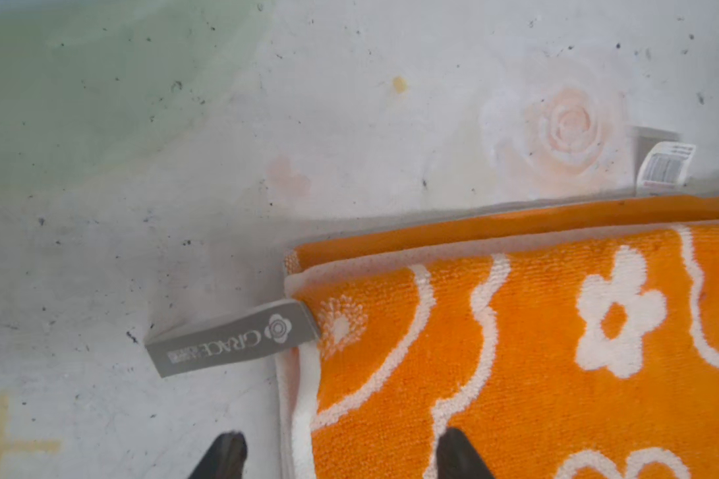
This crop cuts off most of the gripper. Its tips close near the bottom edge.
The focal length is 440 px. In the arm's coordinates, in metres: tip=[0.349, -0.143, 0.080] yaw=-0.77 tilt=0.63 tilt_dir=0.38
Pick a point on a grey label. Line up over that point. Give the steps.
Grey label: at (263, 331)
Spot straight below the gripper: (296, 397)
Offset right in the picture ≈ -0.011 m
Offset up in the picture ≈ 0.020 m
Picture right, in the arm's axes = (cos(yaw), sin(yaw)) = (cos(-0.77), sin(-0.77)) = (0.718, -0.696)
Picture up, in the arm's axes = (-sin(yaw), cos(yaw)) = (0.696, 0.718)
Move = offset right × picture right + offset up × picture up = -0.011 × (0.718, -0.696) + 0.020 × (0.696, 0.718) = (0.006, 0.022) m
Goal = tip + move = (0.349, -0.143) + (0.006, 0.022) = (0.355, -0.121) m
Length of the move = √(0.006² + 0.022²) = 0.023 m
Lined up before the move (within 0.02 m)? 0.023 ≥ 0.02, so no
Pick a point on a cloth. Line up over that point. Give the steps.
Cloth: at (610, 334)
Spot straight below the gripper: (296, 397)
Offset right in the picture ≈ 0.130 m
Offset up in the picture ≈ 0.009 m
Picture right, in the arm's axes = (cos(yaw), sin(yaw)) = (cos(-0.77), sin(-0.77)) = (0.718, -0.696)
Picture up, in the arm's axes = (-sin(yaw), cos(yaw)) = (0.696, 0.718)
Move = offset right × picture right + offset up × picture up = 0.130 × (0.718, -0.696) + 0.009 × (0.696, 0.718) = (0.100, -0.084) m
Goal = tip + move = (0.349, -0.143) + (0.100, -0.084) = (0.449, -0.227) m
Length of the move = √(0.100² + (-0.084)²) = 0.131 m
Lined up before the move (within 0.02 m)? 0.131 ≥ 0.02, so no
